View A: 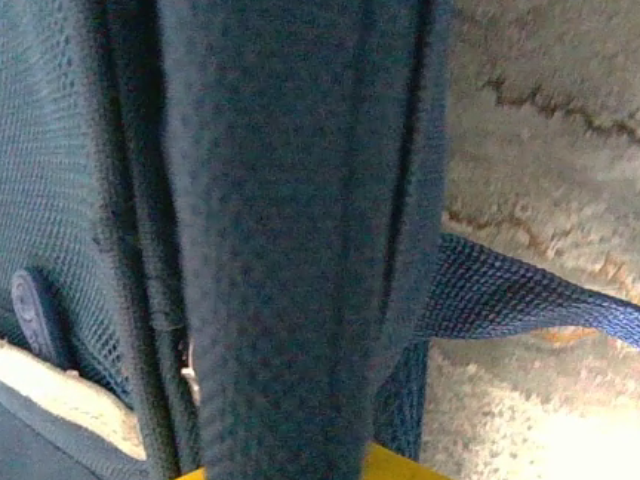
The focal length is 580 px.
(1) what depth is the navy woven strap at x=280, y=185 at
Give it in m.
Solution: 0.058 m
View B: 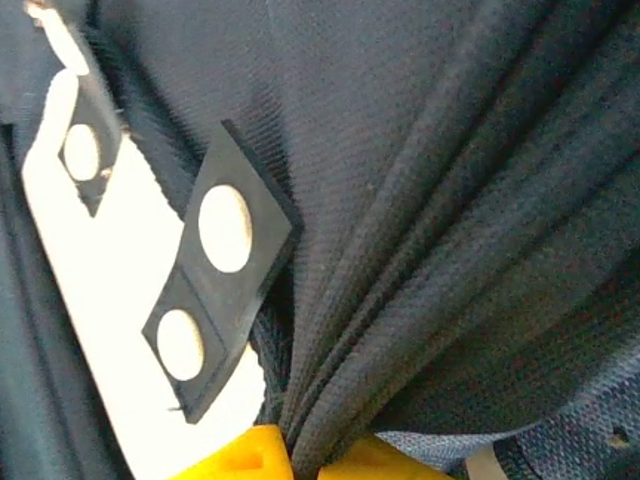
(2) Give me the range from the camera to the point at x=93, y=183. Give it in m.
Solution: 0.145 m
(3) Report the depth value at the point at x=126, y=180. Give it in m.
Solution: 0.131 m
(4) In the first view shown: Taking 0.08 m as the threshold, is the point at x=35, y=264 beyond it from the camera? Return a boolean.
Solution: True
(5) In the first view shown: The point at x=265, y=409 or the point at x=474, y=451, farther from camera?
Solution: The point at x=474, y=451
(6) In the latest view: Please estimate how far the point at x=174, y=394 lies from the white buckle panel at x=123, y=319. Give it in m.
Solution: 0.028 m
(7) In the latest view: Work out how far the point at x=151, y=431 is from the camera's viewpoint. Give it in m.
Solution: 0.137 m
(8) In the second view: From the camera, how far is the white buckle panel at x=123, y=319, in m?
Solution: 0.141 m
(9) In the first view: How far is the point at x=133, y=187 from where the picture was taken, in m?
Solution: 0.096 m
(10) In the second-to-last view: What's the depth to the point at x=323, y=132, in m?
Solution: 0.060 m
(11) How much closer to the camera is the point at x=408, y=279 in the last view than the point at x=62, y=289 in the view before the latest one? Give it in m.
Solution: 0.064 m
